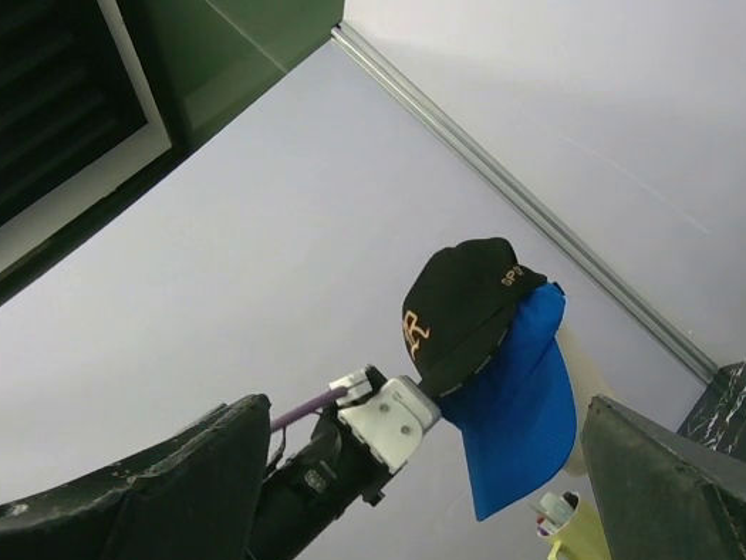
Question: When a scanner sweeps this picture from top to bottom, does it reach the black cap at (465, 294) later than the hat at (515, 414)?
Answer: No

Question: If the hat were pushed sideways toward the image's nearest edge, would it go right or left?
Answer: Right

